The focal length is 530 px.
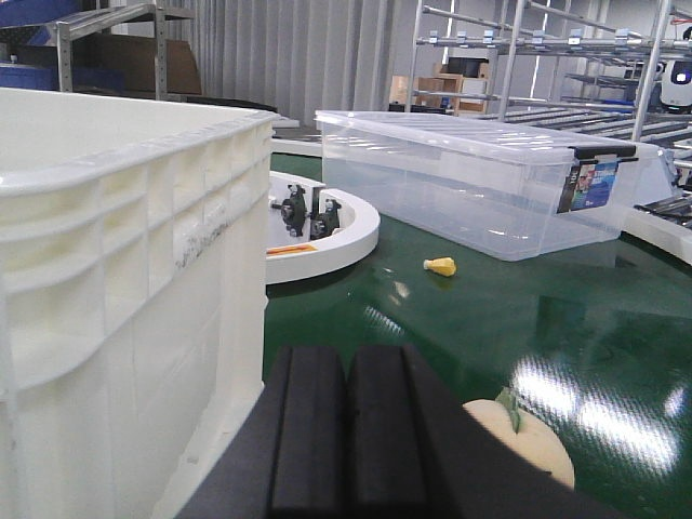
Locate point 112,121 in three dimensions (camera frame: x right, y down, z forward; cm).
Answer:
(-17.3, -9.1, 40.0)

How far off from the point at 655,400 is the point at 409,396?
1.616ft

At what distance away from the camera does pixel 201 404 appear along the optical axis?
0.32 m

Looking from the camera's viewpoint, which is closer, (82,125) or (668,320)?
(82,125)

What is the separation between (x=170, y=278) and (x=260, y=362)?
0.21 m

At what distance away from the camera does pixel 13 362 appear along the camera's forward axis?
13.5cm

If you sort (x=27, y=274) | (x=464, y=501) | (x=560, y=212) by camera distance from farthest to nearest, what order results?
(x=560, y=212)
(x=27, y=274)
(x=464, y=501)

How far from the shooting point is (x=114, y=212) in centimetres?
16.7

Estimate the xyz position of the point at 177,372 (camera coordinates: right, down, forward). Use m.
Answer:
(-0.081, 0.063, 0.259)

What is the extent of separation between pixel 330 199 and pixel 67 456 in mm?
831

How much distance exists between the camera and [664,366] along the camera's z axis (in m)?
0.55

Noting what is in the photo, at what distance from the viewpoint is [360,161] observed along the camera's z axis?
1.06m

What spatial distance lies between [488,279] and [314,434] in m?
0.69

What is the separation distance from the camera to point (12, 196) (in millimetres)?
122

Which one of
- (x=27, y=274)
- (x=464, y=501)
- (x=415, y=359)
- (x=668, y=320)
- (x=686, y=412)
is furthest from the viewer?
(x=668, y=320)

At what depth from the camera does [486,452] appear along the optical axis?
3.03 inches

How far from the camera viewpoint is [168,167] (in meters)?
0.21

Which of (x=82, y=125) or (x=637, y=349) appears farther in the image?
(x=637, y=349)

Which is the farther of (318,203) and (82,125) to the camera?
(318,203)

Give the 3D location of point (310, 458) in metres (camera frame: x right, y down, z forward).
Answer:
(-0.005, 0.031, 0.078)

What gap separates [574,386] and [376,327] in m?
0.20

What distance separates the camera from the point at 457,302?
2.156 ft

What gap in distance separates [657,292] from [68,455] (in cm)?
77.7
